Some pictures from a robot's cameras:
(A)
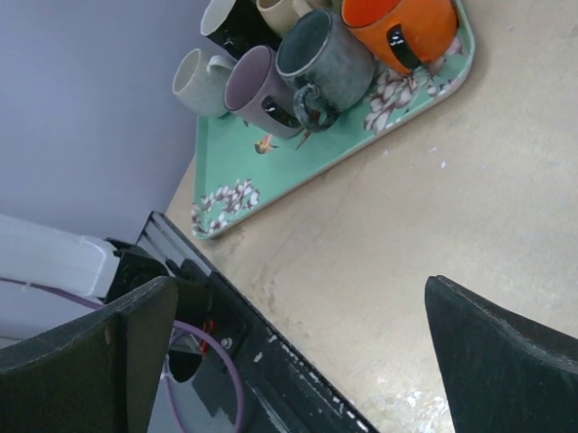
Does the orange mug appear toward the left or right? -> Right.
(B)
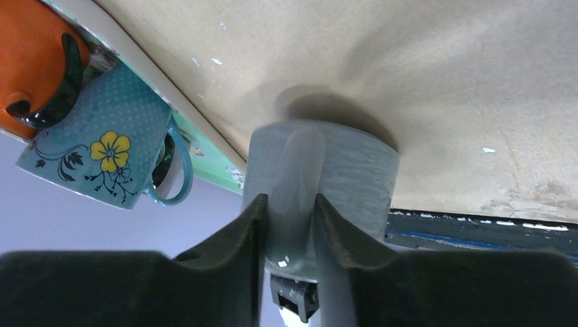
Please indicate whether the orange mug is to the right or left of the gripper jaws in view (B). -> Left.
